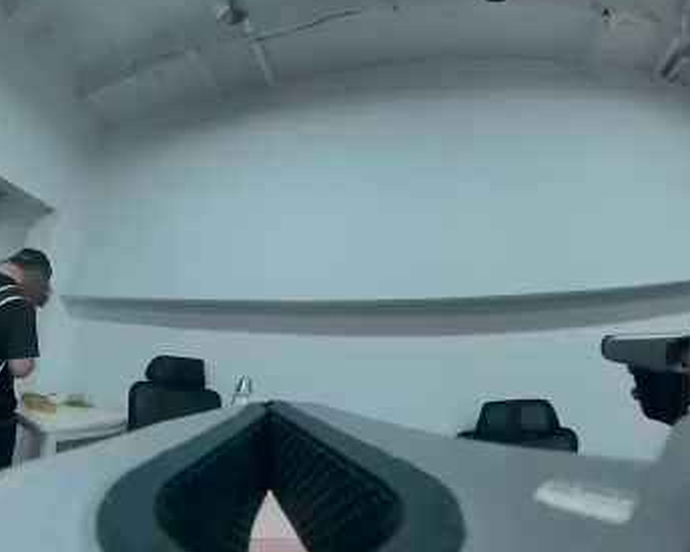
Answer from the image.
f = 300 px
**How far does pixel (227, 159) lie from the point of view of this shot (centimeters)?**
Looks like 175 cm.

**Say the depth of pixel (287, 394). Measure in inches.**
Approximately 58 in.

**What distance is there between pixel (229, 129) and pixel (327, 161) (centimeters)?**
I'd say 77 cm.

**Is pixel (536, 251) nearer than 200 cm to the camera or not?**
Yes

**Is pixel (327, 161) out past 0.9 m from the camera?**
Yes

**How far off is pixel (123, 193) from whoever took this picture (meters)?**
1.76 m from the camera.

